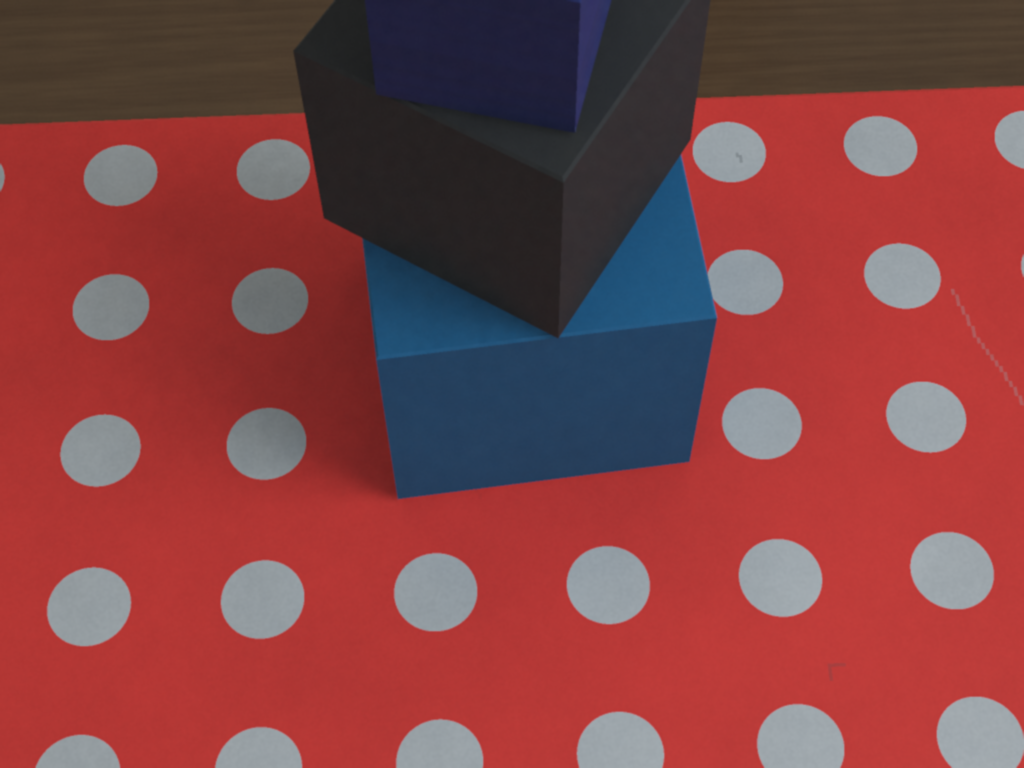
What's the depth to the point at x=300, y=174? 14.4 in
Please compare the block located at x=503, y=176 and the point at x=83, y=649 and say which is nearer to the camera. the block located at x=503, y=176
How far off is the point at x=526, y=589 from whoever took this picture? 12.7 in
